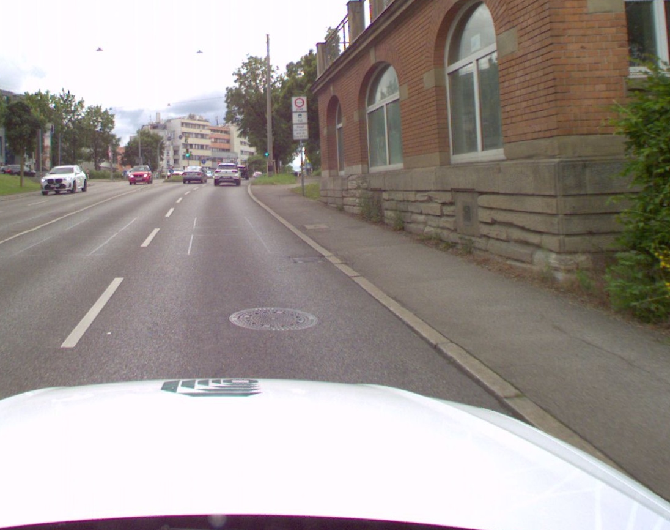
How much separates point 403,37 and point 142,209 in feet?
36.1

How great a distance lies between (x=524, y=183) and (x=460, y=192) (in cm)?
196

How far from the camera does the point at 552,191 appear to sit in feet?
23.3

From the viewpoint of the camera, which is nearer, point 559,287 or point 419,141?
point 559,287

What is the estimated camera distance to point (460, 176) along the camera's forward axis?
9369 millimetres

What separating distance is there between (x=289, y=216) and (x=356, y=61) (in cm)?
429

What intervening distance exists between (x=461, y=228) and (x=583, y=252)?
250 centimetres

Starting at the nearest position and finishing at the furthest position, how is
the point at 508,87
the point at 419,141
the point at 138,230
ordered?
the point at 508,87 → the point at 419,141 → the point at 138,230

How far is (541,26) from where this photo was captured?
275 inches

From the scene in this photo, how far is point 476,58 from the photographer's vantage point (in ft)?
29.6

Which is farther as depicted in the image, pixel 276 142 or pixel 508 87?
pixel 276 142

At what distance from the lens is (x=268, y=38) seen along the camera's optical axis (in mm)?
42419

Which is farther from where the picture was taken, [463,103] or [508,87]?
[463,103]

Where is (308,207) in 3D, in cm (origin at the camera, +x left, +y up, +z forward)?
(93, 181, 1875)

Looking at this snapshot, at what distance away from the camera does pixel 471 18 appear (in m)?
9.65

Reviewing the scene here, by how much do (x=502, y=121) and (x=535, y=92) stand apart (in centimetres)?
83

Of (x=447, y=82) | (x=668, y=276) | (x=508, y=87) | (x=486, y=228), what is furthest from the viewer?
(x=447, y=82)

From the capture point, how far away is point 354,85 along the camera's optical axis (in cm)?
1511

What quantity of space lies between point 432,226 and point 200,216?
781cm

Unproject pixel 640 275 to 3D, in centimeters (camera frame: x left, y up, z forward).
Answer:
(-279, -1, 657)

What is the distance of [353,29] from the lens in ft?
49.7

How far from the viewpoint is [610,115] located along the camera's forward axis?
7.15 meters

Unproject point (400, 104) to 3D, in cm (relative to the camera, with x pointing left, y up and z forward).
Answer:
(-121, 312, 1183)
